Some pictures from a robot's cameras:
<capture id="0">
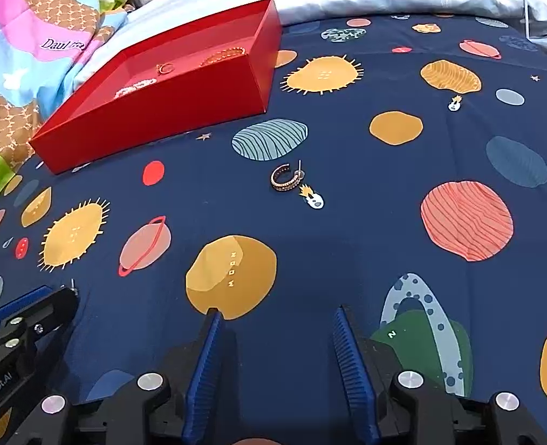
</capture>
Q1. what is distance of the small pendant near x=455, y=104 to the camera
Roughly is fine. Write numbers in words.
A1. Twenty centimetres.

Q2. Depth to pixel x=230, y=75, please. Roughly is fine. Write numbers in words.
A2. Twenty-two centimetres.

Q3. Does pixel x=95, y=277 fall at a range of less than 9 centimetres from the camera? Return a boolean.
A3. False

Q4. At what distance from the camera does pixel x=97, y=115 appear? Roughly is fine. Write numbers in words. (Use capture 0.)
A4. Twenty-four centimetres.

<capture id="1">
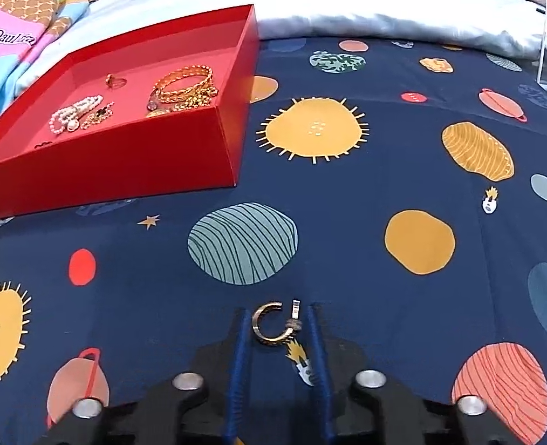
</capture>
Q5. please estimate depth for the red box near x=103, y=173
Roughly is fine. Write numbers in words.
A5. Seventeen centimetres.

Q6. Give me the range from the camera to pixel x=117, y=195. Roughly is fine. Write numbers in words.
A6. Eighteen centimetres.

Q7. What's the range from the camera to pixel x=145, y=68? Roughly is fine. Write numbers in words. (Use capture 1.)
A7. Thirty-three centimetres.

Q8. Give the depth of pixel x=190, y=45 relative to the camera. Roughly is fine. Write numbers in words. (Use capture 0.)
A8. Forty-two centimetres.

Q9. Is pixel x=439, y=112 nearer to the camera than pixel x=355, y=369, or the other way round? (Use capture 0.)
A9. Pixel x=355, y=369.

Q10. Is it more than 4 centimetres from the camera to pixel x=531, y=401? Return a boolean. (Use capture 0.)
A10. True

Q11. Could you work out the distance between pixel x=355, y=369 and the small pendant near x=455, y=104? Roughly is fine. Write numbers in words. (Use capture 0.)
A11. Twenty centimetres.

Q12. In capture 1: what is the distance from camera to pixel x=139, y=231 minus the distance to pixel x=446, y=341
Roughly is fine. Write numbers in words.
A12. Six centimetres.

